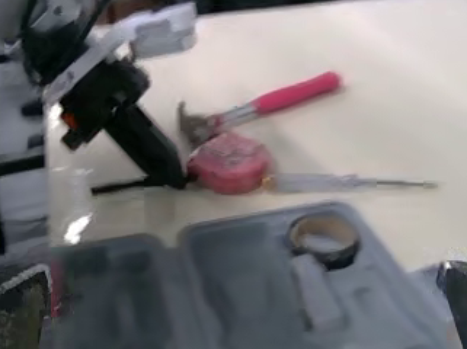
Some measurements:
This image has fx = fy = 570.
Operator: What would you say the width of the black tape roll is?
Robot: around 4.3 cm
